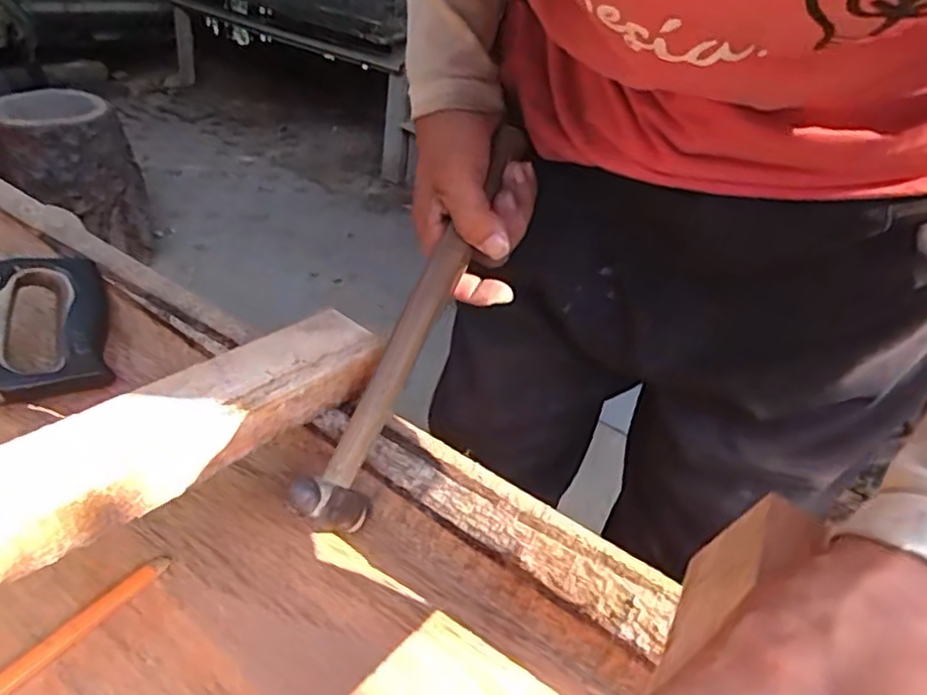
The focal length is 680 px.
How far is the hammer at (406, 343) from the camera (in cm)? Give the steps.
Edge pixels: (525, 144), (307, 519)
True size across the view ~ 28.0 cm
Apparent size = sqrt((525 - 307)**2 + (519 - 144)**2) = 434 px
Distance = focal length * true size / apparent size = 680 * 28.0 / 434 = 43.9 cm
